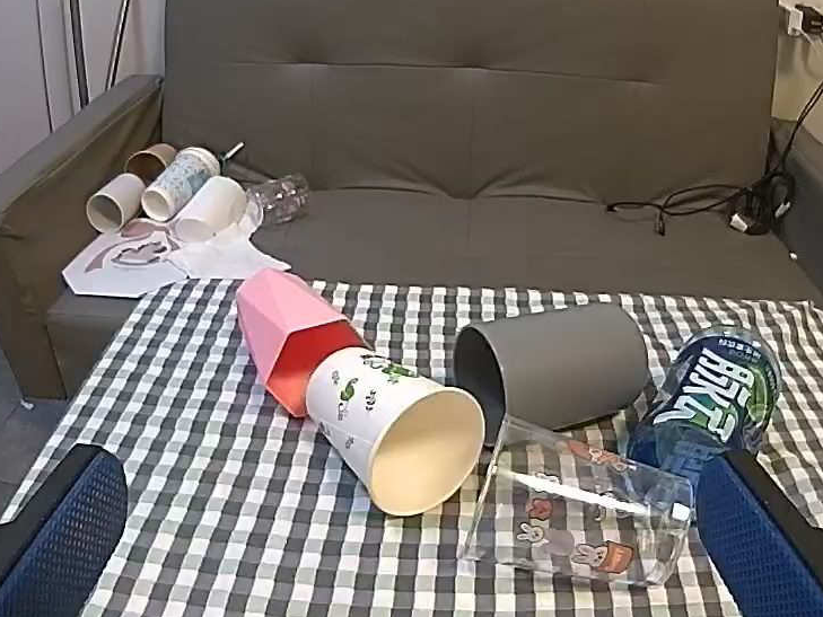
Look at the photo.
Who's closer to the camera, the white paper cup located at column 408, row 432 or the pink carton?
the white paper cup
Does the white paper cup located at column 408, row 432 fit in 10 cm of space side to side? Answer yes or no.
yes
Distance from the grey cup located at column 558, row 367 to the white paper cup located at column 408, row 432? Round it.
10 cm
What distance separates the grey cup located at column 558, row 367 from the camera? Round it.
36 cm
